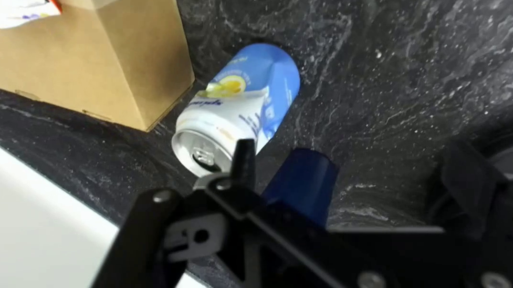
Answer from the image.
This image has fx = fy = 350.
So how far is the cardboard box at [95, 60] from the can at [235, 110]? In inches, please. 5
Can you estimate how long the can is? In inches, please. 5
If I'm looking through this camera, how far away is the cardboard box? In inches, please. 11
